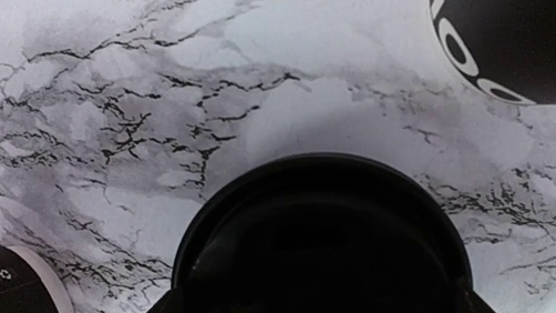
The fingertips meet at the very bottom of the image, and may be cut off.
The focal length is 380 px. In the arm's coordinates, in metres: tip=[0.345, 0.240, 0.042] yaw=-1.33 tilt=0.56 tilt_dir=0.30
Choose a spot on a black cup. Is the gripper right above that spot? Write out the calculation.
Black cup: pixel (19, 309)
Going straight down, the gripper lands at: (316, 310)
Gap right in the picture: about -0.104 m
Gap up in the picture: about -0.015 m
Picture right, in the arm's axes = (cos(yaw), sin(yaw)) = (cos(-1.33), sin(-1.33)) = (0.238, -0.971)
Picture up, in the arm's axes = (-sin(yaw), cos(yaw)) = (0.971, 0.238)
Move = gap right * picture right + gap up * picture up = -0.104 * (0.238, -0.971) + (-0.015) * (0.971, 0.238) = (-0.039, 0.097) m
Target = tip + move = (0.345, 0.240) + (-0.039, 0.097) = (0.306, 0.337) m
Length of the move = sqrt((-0.039)^2 + 0.097^2) = 0.105 m
Lined up (within 0.02 m)? 0.105 >= 0.02, so no
